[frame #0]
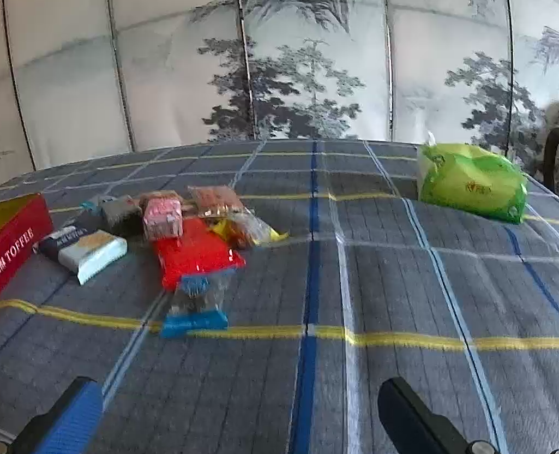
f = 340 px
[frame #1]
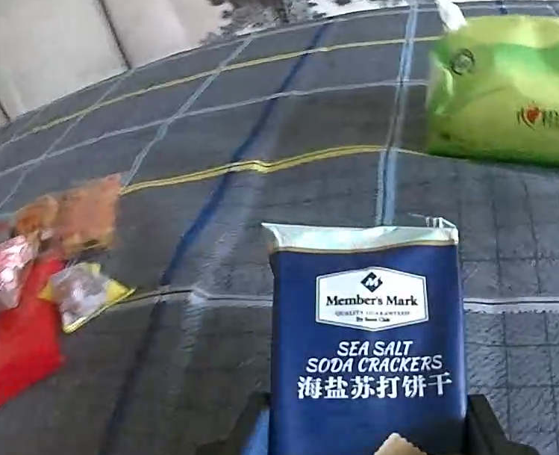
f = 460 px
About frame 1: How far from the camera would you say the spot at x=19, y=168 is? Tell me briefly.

It's roughly 19.7 inches from the lens.

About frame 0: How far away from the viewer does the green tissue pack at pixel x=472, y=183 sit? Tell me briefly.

12.7 inches from the camera.

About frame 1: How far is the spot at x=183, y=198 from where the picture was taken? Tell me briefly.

11.2 inches, roughly.

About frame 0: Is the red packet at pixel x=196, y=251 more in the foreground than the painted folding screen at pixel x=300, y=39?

Yes

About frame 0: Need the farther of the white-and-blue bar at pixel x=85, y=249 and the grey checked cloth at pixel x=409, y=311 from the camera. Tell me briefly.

the white-and-blue bar

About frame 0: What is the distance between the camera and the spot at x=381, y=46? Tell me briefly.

That's 39.3 inches.

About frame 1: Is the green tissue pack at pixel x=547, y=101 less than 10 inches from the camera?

Yes

